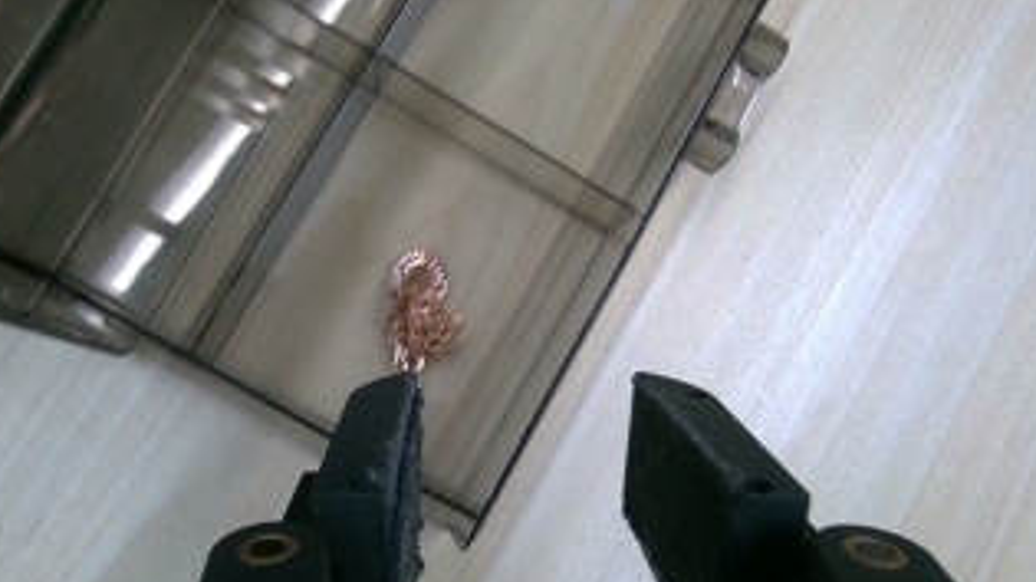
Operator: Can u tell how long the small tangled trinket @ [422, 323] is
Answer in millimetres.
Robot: 26
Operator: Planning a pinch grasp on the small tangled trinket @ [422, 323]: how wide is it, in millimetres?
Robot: 15
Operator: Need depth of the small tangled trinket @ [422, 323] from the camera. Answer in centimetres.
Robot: 16.2
